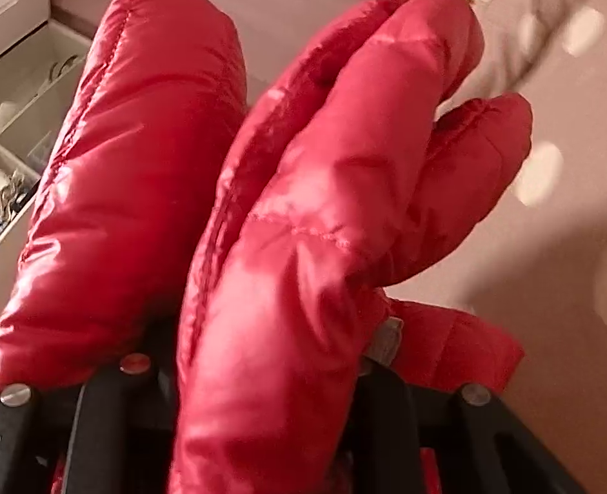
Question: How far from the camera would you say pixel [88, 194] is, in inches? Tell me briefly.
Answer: The distance from the camera to pixel [88, 194] is 3.4 in.

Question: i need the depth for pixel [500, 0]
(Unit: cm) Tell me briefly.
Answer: Measured from the camera, pixel [500, 0] is 37.8 cm away.

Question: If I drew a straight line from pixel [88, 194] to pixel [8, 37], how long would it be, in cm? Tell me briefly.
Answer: A straight line from pixel [88, 194] to pixel [8, 37] would be 224.2 cm long.

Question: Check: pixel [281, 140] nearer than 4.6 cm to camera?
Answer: no

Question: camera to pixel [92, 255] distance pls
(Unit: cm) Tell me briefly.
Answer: In this image, the depth of pixel [92, 255] is roughly 8.5 cm.

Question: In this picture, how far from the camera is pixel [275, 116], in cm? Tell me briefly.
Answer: Along the camera's viewing axis, pixel [275, 116] is 7.9 cm out.

